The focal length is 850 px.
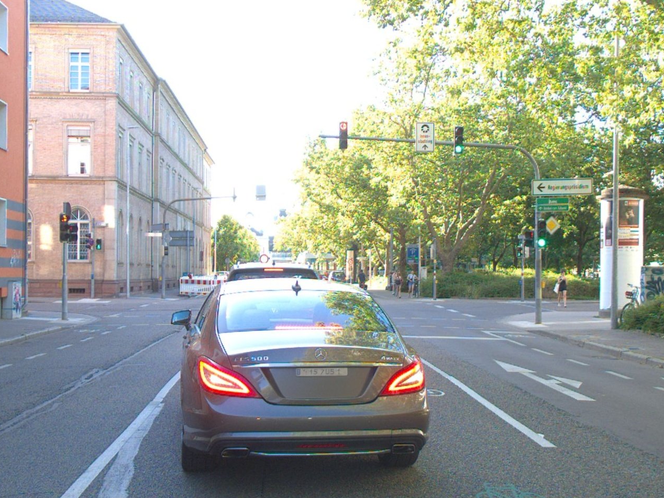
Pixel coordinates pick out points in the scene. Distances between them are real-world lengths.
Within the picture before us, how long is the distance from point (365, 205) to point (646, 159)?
2289 centimetres

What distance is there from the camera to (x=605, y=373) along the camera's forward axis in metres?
13.8

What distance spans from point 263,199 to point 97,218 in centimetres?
937

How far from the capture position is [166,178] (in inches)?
2385

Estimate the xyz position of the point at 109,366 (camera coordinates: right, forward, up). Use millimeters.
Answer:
(-3718, 14005, -1868)

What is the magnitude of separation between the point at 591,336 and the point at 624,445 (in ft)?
43.6

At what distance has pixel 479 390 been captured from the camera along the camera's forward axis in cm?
1120

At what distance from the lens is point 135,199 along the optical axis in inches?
1951

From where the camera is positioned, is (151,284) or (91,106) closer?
(91,106)

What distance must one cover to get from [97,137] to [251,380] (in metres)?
40.5

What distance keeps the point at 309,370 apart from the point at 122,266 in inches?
1645

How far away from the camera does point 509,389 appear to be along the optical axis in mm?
11411

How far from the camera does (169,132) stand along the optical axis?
62.4 meters

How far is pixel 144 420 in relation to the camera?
28.7 feet

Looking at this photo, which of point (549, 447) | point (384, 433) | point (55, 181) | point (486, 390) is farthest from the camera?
point (55, 181)

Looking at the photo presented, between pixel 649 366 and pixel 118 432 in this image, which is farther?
pixel 649 366

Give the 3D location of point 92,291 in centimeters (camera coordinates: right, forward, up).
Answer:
(-1239, 4336, -210)

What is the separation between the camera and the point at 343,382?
225 inches

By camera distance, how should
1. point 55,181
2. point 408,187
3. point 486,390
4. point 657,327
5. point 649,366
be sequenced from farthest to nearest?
point 408,187 > point 55,181 > point 657,327 > point 649,366 > point 486,390

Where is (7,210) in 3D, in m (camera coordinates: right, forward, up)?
(-9.78, 25.18, 1.10)

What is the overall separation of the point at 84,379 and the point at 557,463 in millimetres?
7519

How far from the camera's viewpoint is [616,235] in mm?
28557
